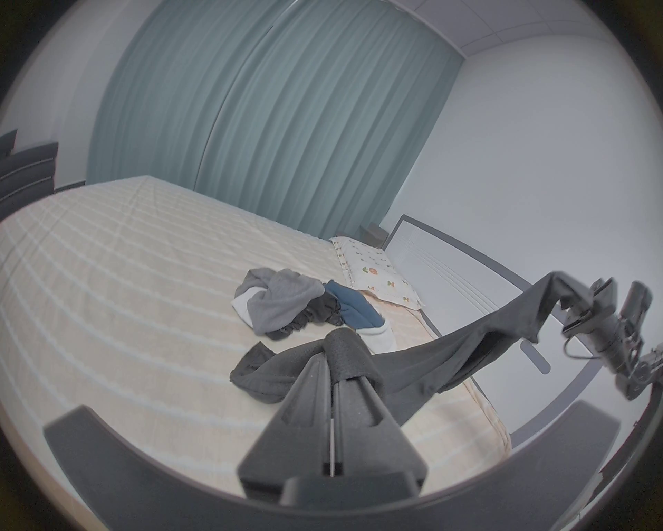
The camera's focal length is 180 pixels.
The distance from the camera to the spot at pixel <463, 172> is 92.4 centimetres.
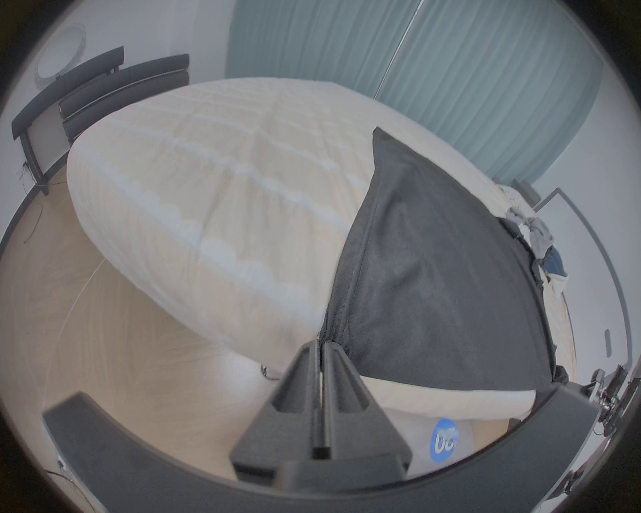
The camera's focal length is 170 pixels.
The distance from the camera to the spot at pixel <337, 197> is 15.9 centimetres.
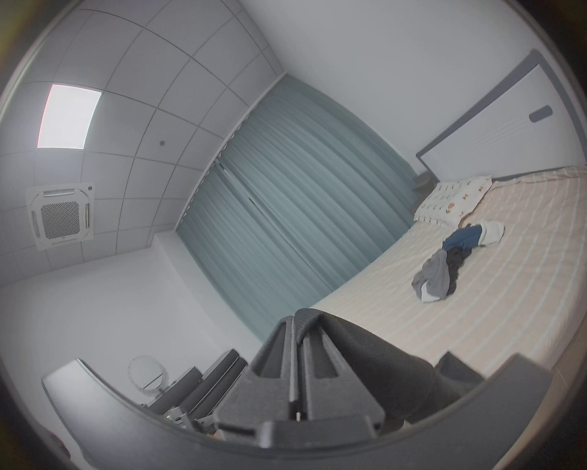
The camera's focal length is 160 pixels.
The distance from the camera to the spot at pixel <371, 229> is 170.7 centimetres.
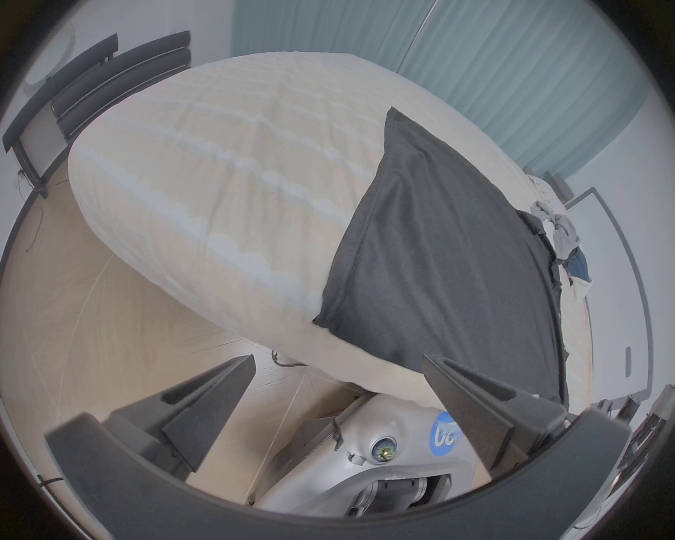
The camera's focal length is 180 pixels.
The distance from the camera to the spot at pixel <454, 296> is 15.5 centimetres.
